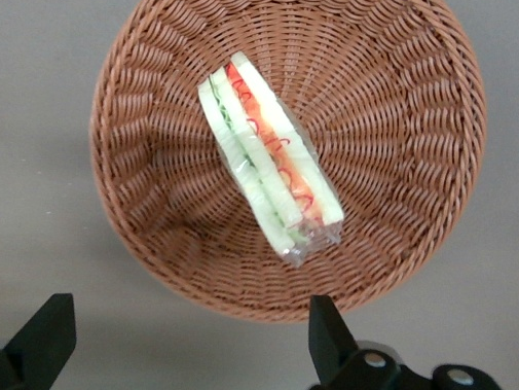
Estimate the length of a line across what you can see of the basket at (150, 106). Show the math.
Actual size ≈ 28.7 cm
Edges: (90, 128), (485, 128)
Size in pixels = 485 - 90 = 395 px
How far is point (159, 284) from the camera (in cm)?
38.8
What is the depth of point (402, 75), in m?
0.32
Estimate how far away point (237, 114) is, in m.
0.27
